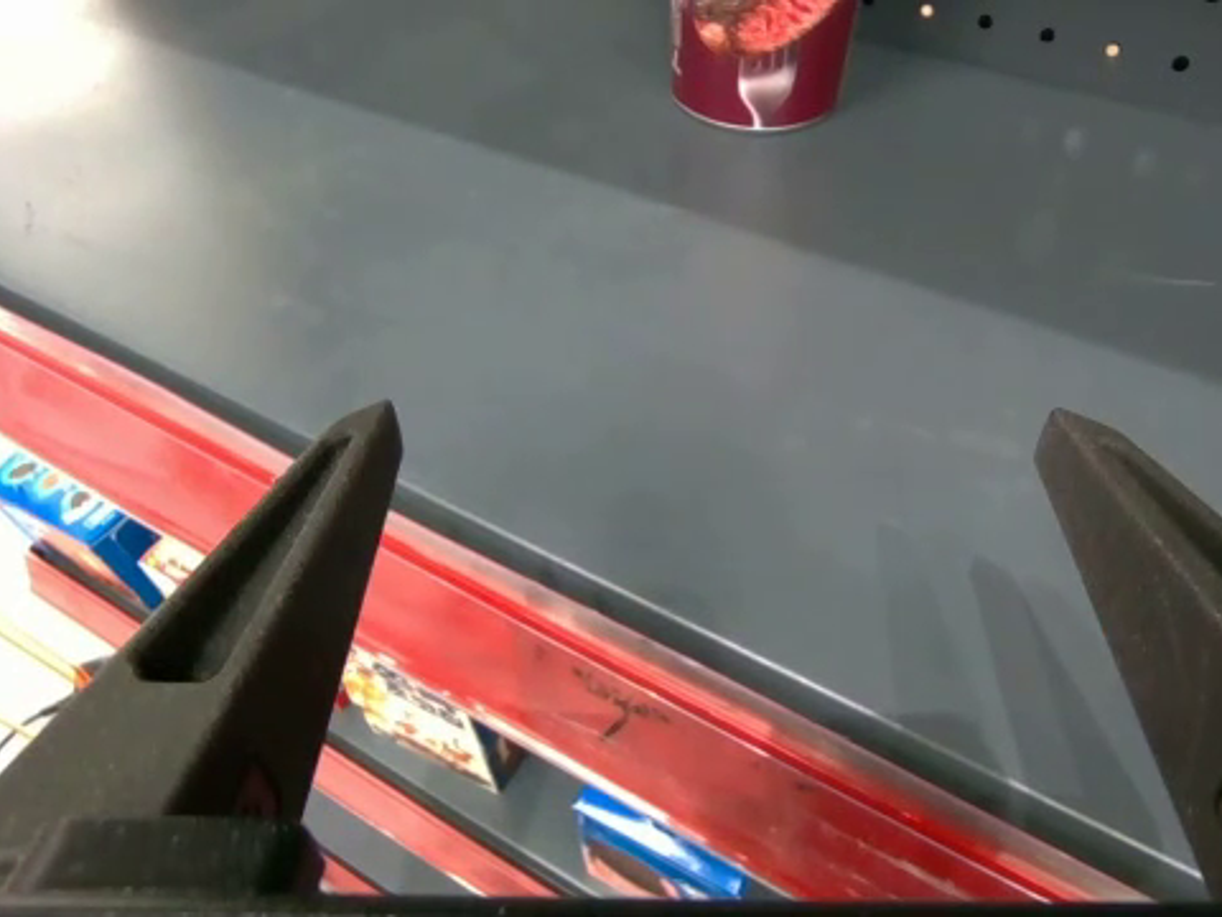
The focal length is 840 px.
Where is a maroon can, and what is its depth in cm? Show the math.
Location: (757, 49)
Edge pixels: (673, 66), (843, 66)
Size in the image = 843 − 673 = 170 px
Real size ≈ 5.8 cm
Distance from the camera = focal length × real size ÷ size in the image = 840 × 5.8 ÷ 170 = 28.7 cm
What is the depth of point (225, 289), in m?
0.230
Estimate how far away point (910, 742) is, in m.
0.146
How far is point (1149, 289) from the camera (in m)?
0.230
